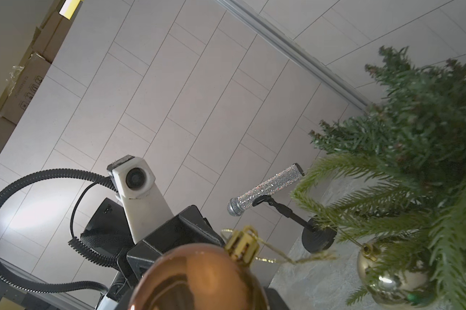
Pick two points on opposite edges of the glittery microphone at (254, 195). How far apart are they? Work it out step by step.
Actual span ≈ 22.7 cm
Edges: (228, 211), (302, 169)
Apparent span = √((302 − 228)² + (211 − 169)²) = 85 px
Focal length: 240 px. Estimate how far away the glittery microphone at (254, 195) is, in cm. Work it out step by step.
Depth = focal length × actual span / apparent span = 240 × 22.7 / 85 = 64.1 cm
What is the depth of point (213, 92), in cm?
78.8
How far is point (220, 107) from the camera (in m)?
0.795
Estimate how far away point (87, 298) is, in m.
0.801
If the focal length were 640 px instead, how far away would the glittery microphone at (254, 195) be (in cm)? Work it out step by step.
Depth = focal length × actual span / apparent span = 640 × 22.7 / 85 = 170.9 cm
